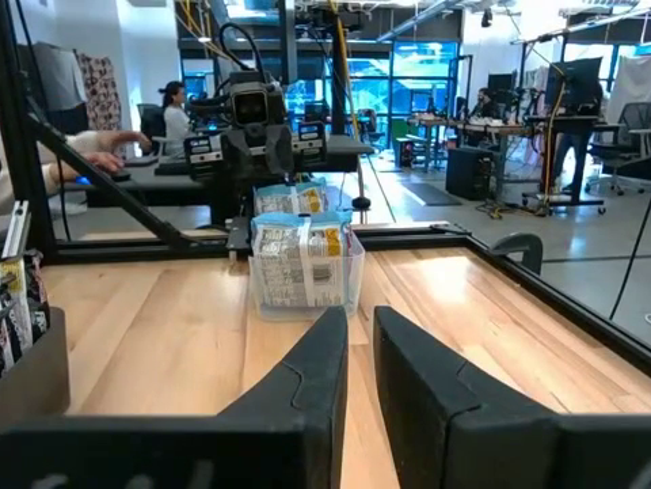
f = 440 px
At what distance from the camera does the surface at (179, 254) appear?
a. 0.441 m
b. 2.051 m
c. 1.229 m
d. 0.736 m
d
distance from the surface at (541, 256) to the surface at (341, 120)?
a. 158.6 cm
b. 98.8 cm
b
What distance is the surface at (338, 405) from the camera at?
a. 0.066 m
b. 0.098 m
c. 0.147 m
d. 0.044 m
a
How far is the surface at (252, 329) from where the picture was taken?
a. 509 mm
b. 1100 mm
a
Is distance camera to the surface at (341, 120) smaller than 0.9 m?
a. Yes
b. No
b
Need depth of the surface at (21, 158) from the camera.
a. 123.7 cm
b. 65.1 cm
b
